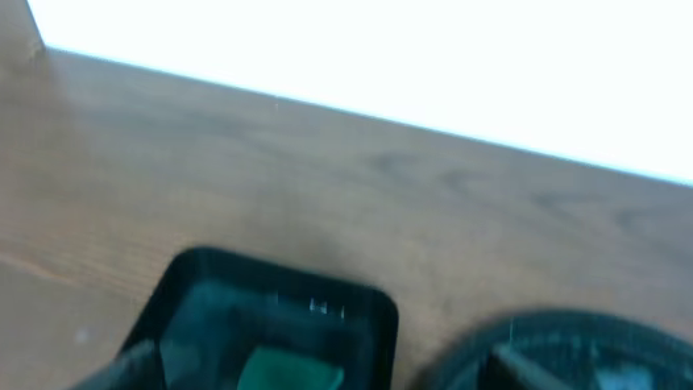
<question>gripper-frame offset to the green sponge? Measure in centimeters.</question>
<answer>left 2.4 cm, down 16.3 cm, forward 14.6 cm</answer>
